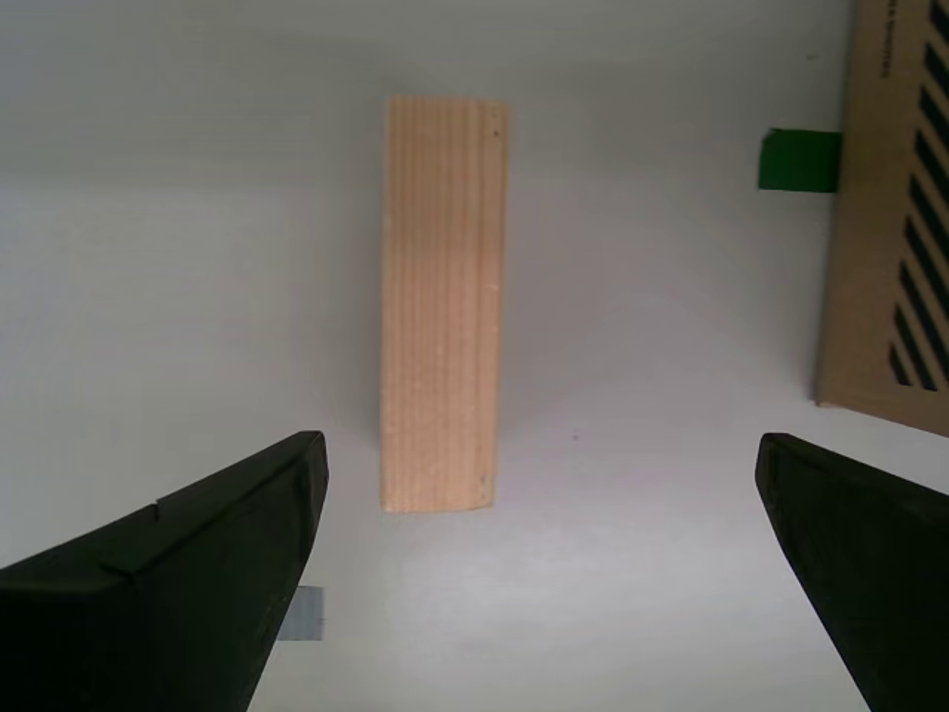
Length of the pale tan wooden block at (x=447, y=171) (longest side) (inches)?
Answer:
Roughly 4.8 inches.
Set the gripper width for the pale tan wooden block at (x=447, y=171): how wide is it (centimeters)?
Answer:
My estimate is 3.5 centimeters.
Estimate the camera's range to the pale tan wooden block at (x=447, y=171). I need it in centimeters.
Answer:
Its depth is about 16.8 centimeters.
